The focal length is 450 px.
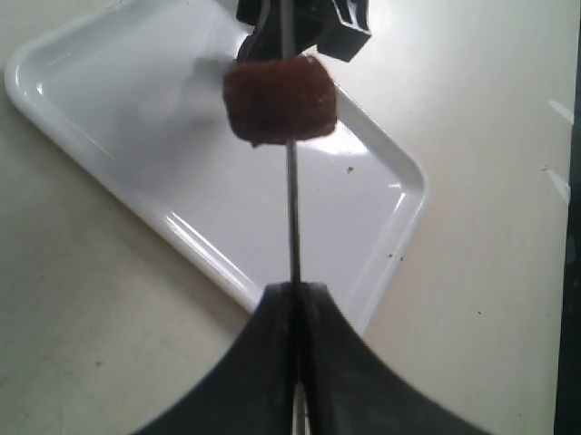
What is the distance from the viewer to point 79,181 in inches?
9.58

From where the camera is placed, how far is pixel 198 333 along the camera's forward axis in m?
0.24

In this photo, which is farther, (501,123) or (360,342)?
(501,123)

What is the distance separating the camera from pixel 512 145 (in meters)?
0.46

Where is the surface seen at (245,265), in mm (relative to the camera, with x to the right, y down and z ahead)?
(-26, 41, 266)

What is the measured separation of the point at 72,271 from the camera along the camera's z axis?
224mm

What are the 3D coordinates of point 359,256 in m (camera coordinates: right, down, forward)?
(0.049, 0.041, 0.308)

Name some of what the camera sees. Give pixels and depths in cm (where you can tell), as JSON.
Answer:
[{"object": "date", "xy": [280, 100], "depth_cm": 9.6}, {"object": "skewer", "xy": [290, 208]}]

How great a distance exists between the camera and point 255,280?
0.869 ft

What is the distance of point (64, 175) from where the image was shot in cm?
24.1

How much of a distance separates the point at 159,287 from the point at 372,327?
0.14 m

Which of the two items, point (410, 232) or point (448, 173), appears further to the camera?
point (448, 173)

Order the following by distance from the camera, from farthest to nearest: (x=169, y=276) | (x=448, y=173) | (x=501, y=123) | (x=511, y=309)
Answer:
(x=501, y=123), (x=448, y=173), (x=511, y=309), (x=169, y=276)

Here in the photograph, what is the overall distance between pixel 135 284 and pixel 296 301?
15.6 cm

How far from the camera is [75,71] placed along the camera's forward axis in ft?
0.88

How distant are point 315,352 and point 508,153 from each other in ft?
1.40

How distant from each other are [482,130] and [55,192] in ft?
1.24

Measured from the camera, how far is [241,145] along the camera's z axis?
0.30 m
